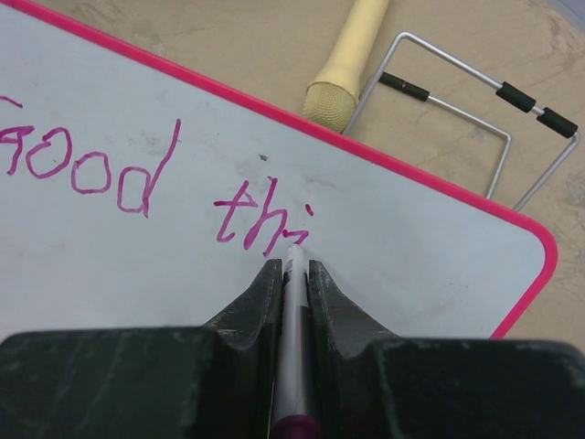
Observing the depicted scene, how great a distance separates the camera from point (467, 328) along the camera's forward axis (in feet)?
0.637

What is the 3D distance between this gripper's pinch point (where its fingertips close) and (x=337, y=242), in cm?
4.5

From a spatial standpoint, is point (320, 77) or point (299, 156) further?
point (320, 77)

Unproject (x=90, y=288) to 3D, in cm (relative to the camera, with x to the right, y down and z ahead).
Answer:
(-12.9, 3.9, 22.0)

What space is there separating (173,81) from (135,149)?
4.1 centimetres

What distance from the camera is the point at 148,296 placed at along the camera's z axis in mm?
219

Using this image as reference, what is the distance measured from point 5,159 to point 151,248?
0.280 ft

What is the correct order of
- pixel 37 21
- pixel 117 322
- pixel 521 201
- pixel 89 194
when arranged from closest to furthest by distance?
pixel 37 21 → pixel 89 194 → pixel 117 322 → pixel 521 201

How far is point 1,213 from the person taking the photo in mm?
205

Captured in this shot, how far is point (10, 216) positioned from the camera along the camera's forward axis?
8.11 inches

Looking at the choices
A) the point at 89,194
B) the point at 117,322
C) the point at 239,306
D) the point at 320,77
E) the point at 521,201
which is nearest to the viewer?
the point at 239,306

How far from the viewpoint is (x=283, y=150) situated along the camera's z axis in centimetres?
18.7

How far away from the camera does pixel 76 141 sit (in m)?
0.180

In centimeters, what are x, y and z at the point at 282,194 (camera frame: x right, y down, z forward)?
(-0.9, -1.6, 18.8)

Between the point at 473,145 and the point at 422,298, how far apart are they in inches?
8.84

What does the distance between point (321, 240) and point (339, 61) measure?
206 mm

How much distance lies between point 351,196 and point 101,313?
172 millimetres

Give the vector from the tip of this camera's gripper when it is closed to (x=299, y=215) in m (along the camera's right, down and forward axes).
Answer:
(0.001, -0.023, 0.038)

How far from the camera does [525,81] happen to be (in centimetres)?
36.9

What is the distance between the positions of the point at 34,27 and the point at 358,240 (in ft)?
0.610

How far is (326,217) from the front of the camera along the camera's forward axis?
0.610ft

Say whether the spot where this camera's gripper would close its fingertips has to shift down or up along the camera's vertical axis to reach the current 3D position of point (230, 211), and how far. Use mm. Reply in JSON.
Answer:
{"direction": "up", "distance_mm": 25}

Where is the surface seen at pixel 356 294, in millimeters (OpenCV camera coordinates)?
(31, 37, 193)

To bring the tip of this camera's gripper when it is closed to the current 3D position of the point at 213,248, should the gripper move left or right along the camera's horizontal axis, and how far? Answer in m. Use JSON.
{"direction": "left", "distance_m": 0.048}

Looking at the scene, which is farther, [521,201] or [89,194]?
[521,201]

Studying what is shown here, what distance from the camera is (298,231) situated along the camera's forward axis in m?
0.189

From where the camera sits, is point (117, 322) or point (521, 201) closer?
point (117, 322)
